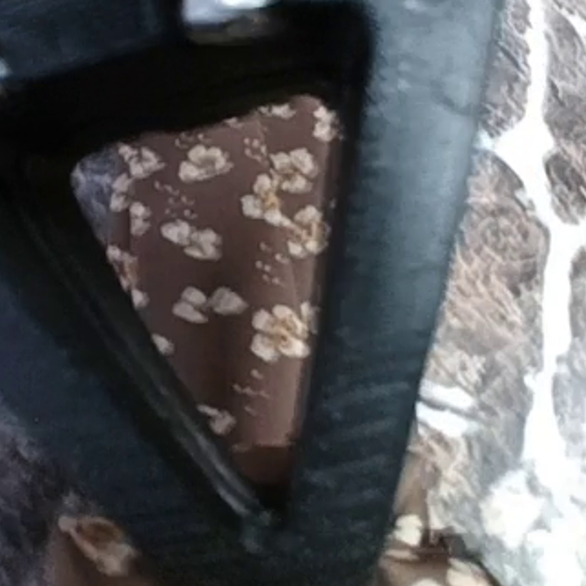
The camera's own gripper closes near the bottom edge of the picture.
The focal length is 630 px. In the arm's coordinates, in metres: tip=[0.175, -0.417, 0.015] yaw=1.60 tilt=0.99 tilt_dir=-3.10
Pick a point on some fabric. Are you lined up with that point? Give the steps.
Fabric: pixel (214, 225)
Spot straight below the gripper: (309, 568)
Gap right in the image ≈ -0.019 m
Gap up in the image ≈ 0.067 m
Image right, in the arm's axes = (cos(yaw), sin(yaw)) = (cos(1.60), sin(1.60)) = (-0.029, 1.000)
Image up, in the arm's axes = (-sin(yaw), cos(yaw)) = (-1.000, -0.029)
Move = gap right × image right + gap up × image up = -0.019 × (-0.029, 1.000) + 0.067 × (-1.000, -0.029) = (-0.066, -0.021) m
Target = tip + move = (0.175, -0.417) + (-0.066, -0.021) = (0.109, -0.438) m
Distance to move = √((-0.066)² + (-0.021)²) = 0.069 m
Lined up (within 0.02 m)? 0.069 ≥ 0.02, so no
